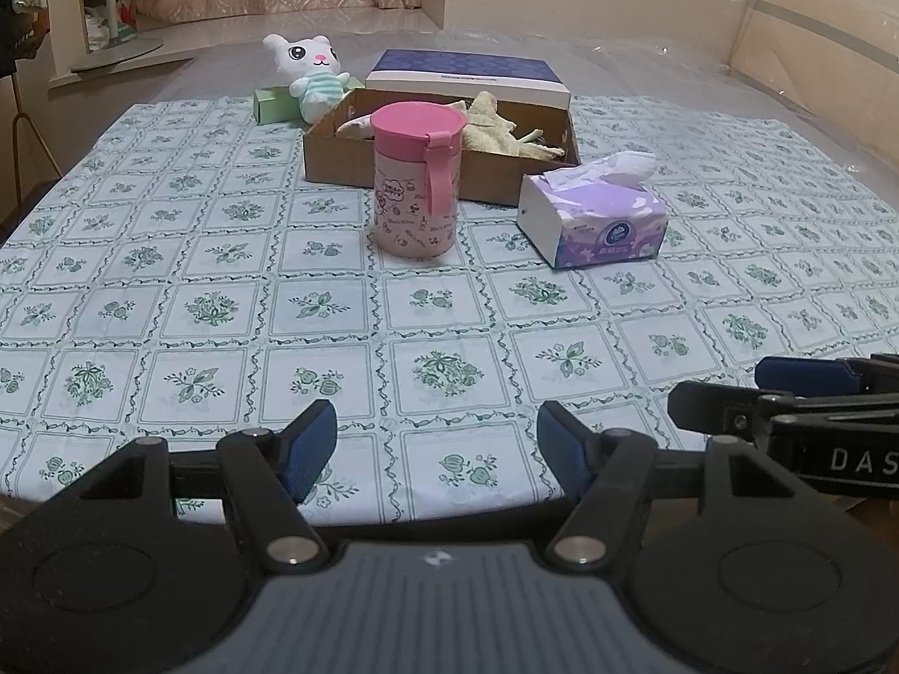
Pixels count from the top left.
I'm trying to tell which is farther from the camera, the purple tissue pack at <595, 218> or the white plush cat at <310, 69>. The white plush cat
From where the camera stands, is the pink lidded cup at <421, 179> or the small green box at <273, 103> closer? The pink lidded cup
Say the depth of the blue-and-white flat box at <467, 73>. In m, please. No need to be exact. 0.85 m
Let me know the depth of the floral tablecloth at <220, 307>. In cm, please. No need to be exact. 41 cm
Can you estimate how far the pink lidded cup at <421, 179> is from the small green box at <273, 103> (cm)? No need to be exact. 46 cm
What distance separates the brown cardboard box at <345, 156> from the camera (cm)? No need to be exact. 57 cm
